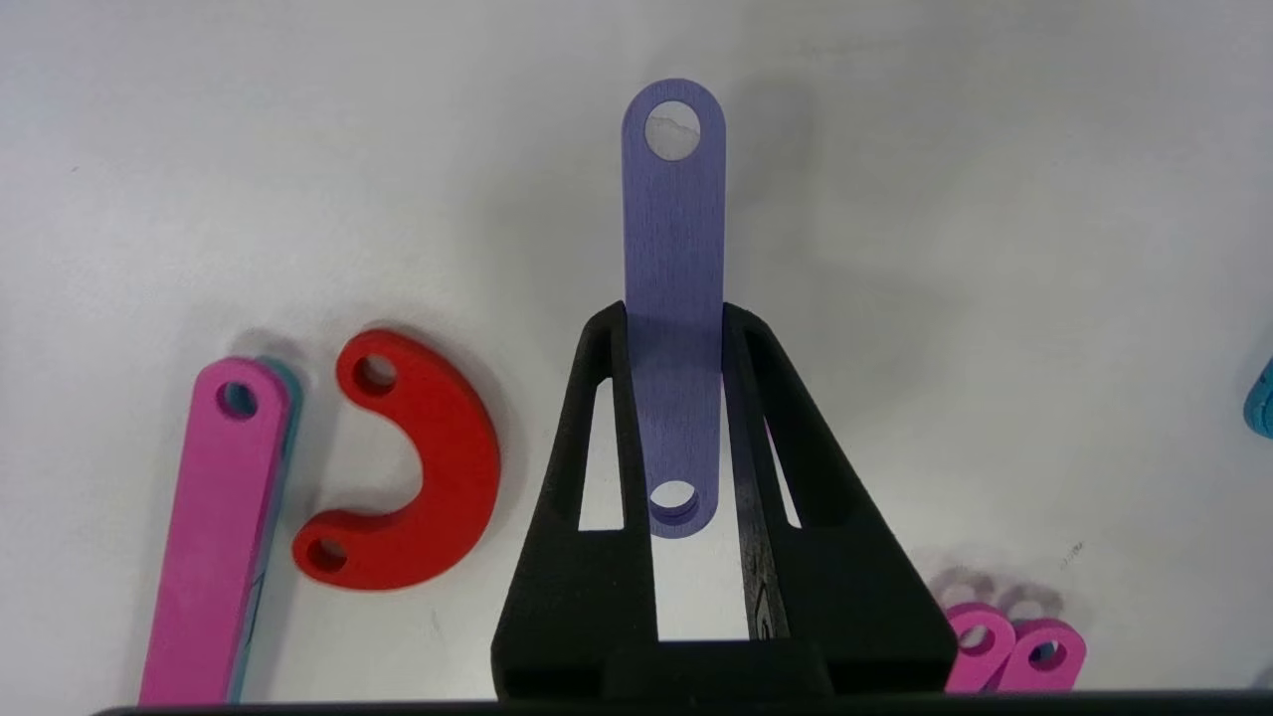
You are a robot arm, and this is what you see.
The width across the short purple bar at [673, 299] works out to 2 cm.
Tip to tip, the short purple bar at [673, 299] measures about 9 cm.
